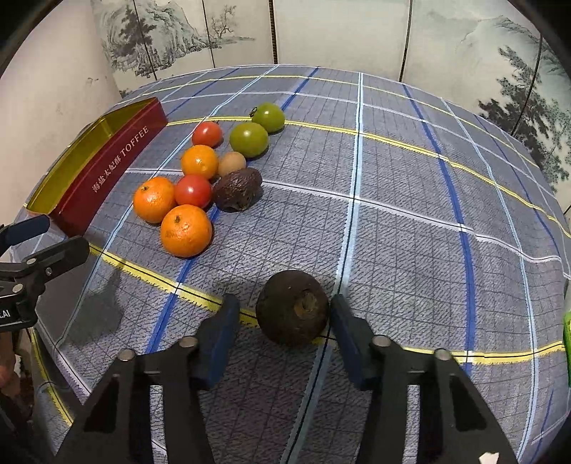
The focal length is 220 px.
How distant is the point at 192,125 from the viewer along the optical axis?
0.849ft

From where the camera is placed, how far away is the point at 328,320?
12.2cm

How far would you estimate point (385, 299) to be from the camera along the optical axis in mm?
126

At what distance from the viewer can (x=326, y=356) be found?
111mm

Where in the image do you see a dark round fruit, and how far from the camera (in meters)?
[292,307], 0.101 meters

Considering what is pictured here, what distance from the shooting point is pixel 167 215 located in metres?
0.136

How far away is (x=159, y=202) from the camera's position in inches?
5.90

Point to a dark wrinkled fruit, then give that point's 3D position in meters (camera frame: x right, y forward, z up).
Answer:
(236,188), at (-0.033, 0.146, 0.037)

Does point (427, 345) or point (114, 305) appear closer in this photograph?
point (427, 345)

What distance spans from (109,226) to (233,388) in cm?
19.3

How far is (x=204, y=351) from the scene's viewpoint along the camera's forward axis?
0.071 meters

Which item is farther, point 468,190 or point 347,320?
point 468,190

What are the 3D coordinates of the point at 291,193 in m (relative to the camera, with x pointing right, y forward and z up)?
(0.006, 0.175, 0.040)

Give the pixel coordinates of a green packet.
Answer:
(567, 332)

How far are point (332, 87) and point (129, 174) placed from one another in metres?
0.355

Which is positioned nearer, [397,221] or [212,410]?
[212,410]

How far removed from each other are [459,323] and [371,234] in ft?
0.316

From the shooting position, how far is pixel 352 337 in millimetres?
80

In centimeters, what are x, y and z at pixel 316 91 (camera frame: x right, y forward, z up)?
(5.5, 30.1, 25.3)

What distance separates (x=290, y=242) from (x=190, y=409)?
4.78 inches
